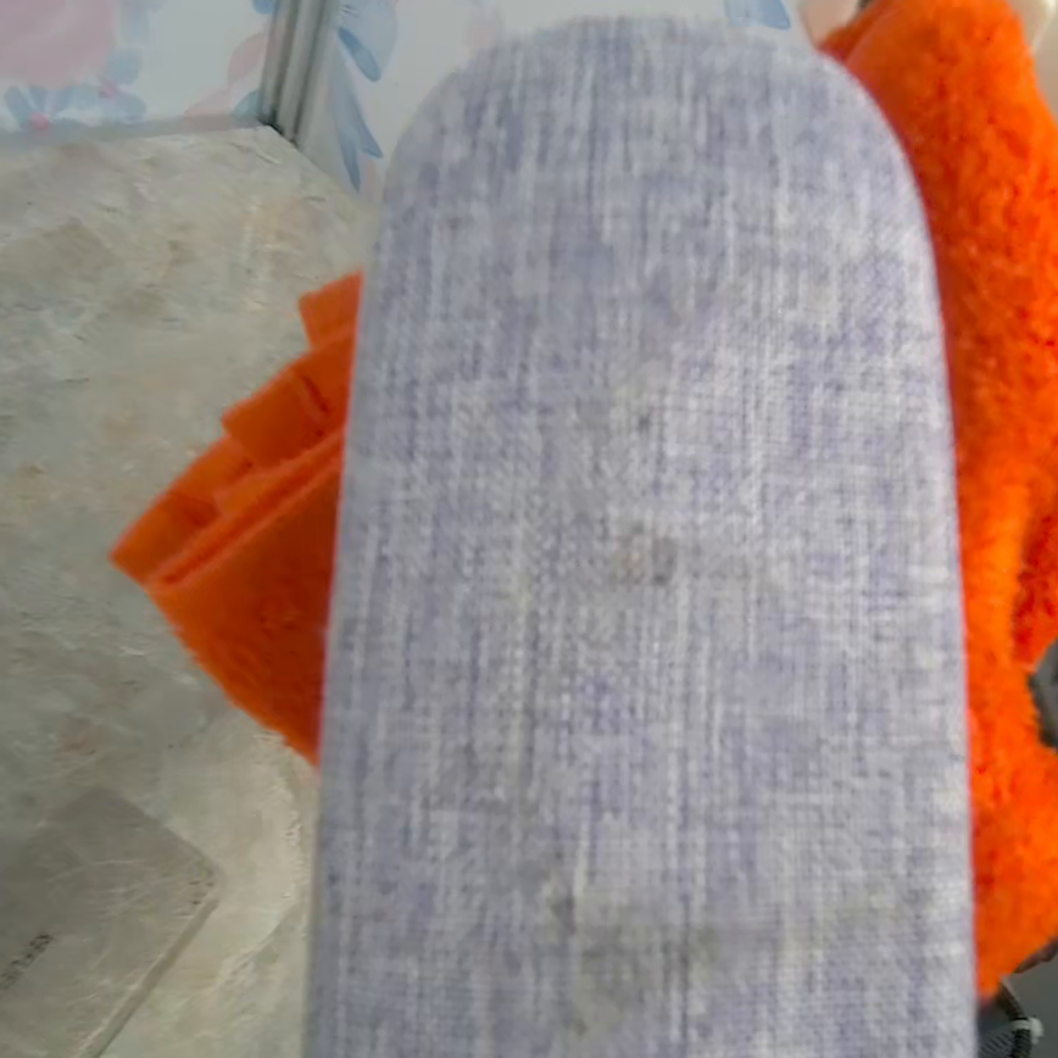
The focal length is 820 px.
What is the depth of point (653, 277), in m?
0.069
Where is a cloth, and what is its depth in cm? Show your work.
Location: (639, 1057)
Edges: (328, 665), (964, 666)
Span in the image = √((964 - 328)² + (666 - 665)²) = 636 px
Actual span ≈ 5.4 cm
Distance from the camera = focal length × actual span / span in the image = 820 × 5.4 / 636 = 7.0 cm
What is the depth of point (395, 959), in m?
0.065
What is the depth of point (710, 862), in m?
0.065
